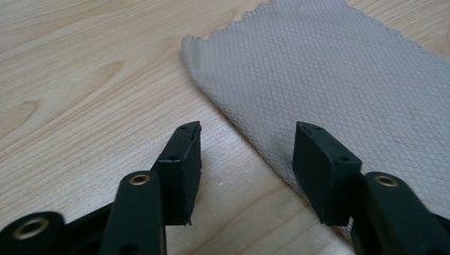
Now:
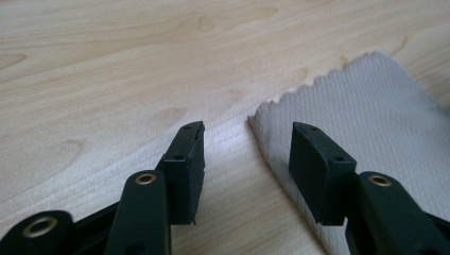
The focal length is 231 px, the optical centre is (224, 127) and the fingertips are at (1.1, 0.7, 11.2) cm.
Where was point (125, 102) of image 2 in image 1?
[71, 65]
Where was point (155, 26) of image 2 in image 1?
[93, 1]
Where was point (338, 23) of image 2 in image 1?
out of view
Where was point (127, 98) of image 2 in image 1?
[73, 61]
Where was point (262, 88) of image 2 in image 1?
[193, 32]
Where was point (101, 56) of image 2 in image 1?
[47, 34]
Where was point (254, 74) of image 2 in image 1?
[185, 22]
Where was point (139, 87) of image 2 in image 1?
[83, 51]
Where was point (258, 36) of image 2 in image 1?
out of view
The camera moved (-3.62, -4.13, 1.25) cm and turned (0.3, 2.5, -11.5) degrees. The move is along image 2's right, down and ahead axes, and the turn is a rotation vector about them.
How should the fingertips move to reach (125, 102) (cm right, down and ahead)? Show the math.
Match in image 1: (71, 65)
Lens distortion: small
With the camera's turn undone = (71, 65) rotated by (-0.3, -2.5, 11.5) degrees = (72, 33)
Disparity in y = 33 - 102 = -69 px
Pixels from centre = 33 - 127 = -94 px
Depth = (focal length * move down - pixels from centre * move ahead) / disparity = (231 * (-4.13) - (-94) * 1.25) / (-69) = (-954.03 - (-117.5)) / (-69) = -836.53 / (-69) = 12.1 cm
Right of the camera = (x - centre x) * depth / focal length = (125 - 224) * 12.1 / 231 = -5.2 cm
Down from the camera = (y - centre y) * depth / focal length = (102 - 127) * 12.1 / 231 = -1.3 cm
Offset = (right, down, depth) - fingertips = (-5.2, -1.3, 12.1) - (1.1, 0.7, 11.2) = (-6.3, -2.0, 0.9) cm
Would closing now pinch that exact spot? no
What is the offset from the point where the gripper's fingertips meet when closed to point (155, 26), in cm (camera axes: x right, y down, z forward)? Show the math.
Match in image 1: (93, 1)
Lens distortion: small
With the camera's turn undone = (93, 1) rotated by (-0.3, -2.5, 11.5) degrees = (108, -25)
Disparity in y = -25 - 26 = -51 px
Pixels from centre = -25 - 127 = -152 px
Depth = (focal length * move down - pixels from centre * move ahead) / disparity = (231 * (-4.13) - (-152) * 1.25) / (-51) = (-954.03 - (-190)) / (-51) = -764.03 / (-51) = 15.0 cm
Right of the camera = (x - centre x) * depth / focal length = (155 - 224) * 15.0 / 231 = -4.5 cm
Down from the camera = (y - centre y) * depth / focal length = (26 - 127) * 15.0 / 231 = -6.6 cm
Offset = (right, down, depth) - fingertips = (-4.5, -6.6, 15.0) - (1.1, 0.7, 11.2) = (-5.6, -7.3, 3.8) cm
Would closing now pinch that exact spot? no
